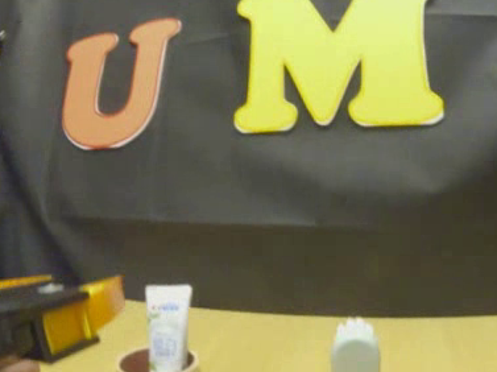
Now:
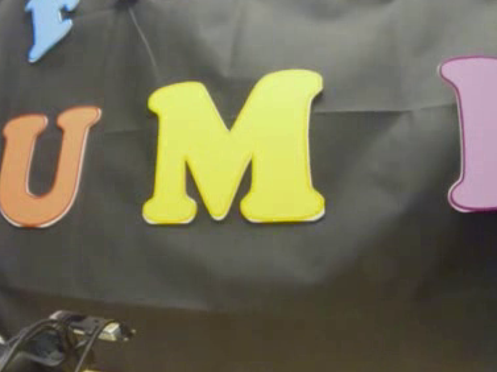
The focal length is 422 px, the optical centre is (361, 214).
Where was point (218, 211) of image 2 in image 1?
[322, 115]
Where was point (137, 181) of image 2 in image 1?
[227, 89]
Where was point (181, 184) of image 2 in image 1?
[279, 88]
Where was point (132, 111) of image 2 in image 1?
[217, 20]
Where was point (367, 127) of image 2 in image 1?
[483, 31]
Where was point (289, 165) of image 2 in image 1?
[403, 65]
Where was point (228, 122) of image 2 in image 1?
[331, 23]
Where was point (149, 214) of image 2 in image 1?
[242, 122]
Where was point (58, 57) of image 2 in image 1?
out of view
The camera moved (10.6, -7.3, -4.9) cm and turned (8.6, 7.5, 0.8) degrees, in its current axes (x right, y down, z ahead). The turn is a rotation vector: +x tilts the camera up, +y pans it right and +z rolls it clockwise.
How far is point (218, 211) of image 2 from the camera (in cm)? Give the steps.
In image 1: (322, 115)
Lens distortion: too large to triangulate
Depth ≈ 75.5 cm
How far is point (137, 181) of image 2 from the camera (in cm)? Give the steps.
In image 1: (227, 89)
Lens distortion: too large to triangulate
Depth ≈ 77.1 cm
